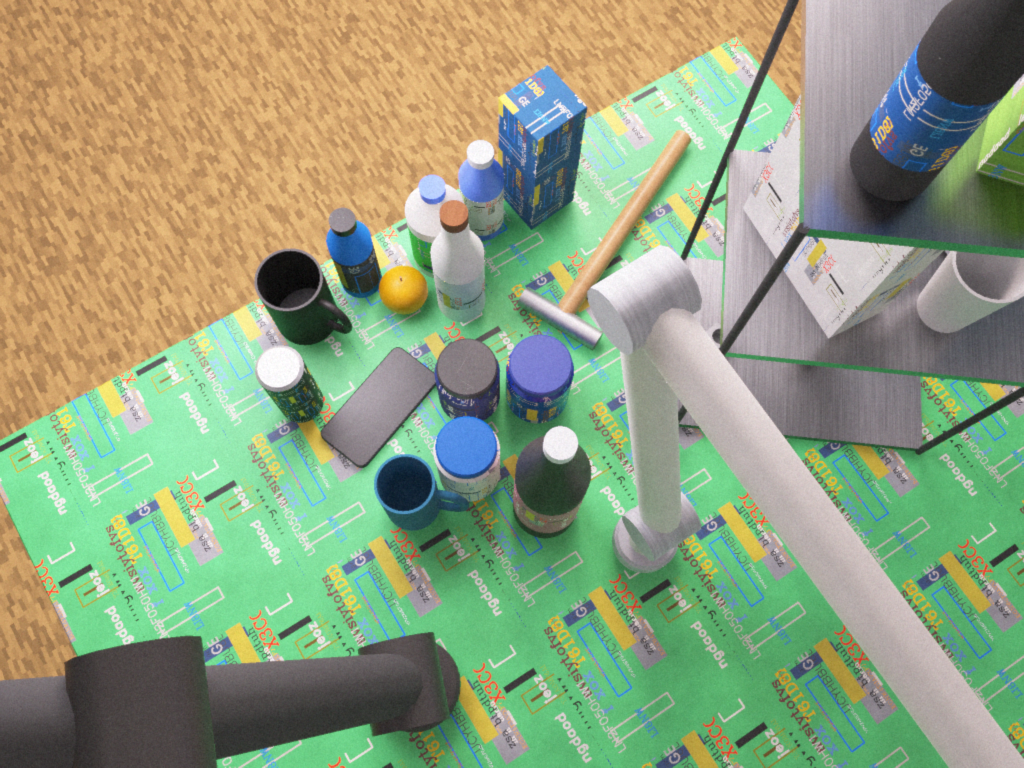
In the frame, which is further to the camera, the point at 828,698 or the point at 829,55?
the point at 828,698

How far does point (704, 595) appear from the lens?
110.3 centimetres

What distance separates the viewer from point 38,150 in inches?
86.40

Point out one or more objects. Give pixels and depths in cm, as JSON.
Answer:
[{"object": "jar", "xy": [467, 458], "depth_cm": 101.6}, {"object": "bottle", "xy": [458, 265], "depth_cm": 105.7}]

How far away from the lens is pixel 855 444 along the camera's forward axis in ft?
3.799

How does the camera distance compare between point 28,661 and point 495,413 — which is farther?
point 28,661

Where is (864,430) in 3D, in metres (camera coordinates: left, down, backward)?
(-0.424, 0.056, -1.154)

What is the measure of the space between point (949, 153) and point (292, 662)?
56.8 cm

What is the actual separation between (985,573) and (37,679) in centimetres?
100.0

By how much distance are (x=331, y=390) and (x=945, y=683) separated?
0.766 m

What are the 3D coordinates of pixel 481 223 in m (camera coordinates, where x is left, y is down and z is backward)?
(0.038, -0.199, -1.191)

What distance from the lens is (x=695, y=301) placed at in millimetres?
672

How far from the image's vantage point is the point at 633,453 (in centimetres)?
85.8

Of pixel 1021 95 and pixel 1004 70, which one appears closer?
pixel 1004 70

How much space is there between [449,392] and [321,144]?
133.0 cm

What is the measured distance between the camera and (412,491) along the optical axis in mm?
1131

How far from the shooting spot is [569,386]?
3.538 ft

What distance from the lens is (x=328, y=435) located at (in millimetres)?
1146
